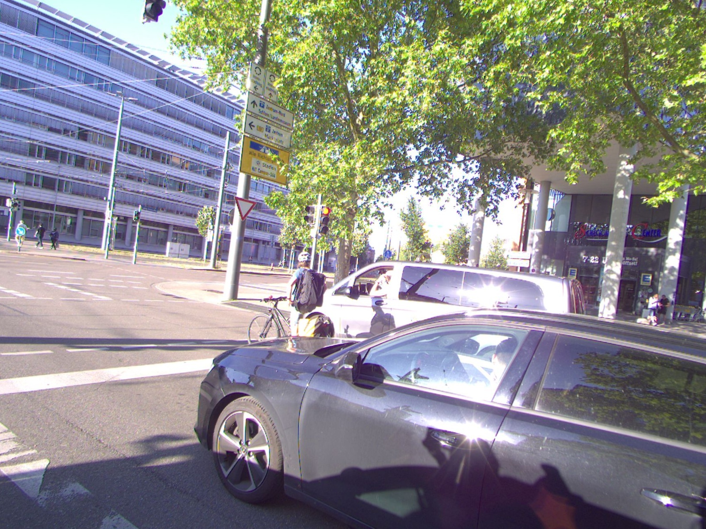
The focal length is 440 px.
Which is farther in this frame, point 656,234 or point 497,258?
point 497,258

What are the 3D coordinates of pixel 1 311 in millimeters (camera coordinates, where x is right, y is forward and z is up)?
(-6465, 8316, -828)

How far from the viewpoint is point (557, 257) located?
3785cm

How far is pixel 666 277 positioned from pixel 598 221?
15.3m

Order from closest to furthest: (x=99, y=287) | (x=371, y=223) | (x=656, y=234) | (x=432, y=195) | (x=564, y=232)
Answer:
(x=99, y=287) → (x=371, y=223) → (x=432, y=195) → (x=656, y=234) → (x=564, y=232)

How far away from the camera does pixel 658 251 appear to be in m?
29.2

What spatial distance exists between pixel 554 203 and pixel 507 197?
20.7 metres

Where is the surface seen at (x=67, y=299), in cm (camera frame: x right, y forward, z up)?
(-680, 1073, -83)

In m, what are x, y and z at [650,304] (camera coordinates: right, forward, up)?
(17.43, 24.68, -2.24)

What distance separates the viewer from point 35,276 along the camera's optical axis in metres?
15.1

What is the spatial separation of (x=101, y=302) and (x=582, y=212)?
39.3 m

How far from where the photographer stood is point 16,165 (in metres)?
51.0

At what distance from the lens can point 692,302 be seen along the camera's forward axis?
3193 centimetres

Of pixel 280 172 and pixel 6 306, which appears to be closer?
pixel 6 306

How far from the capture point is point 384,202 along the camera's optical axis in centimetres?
1599

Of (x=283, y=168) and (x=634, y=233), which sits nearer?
(x=283, y=168)

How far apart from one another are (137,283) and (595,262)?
1228 inches

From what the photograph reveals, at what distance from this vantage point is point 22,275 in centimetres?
1489

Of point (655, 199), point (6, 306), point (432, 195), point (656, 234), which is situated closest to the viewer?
point (6, 306)

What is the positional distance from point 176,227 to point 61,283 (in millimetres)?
56636

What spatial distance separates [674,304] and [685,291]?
308 inches

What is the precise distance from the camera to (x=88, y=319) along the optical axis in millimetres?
8635

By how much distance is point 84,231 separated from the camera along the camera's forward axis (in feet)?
190
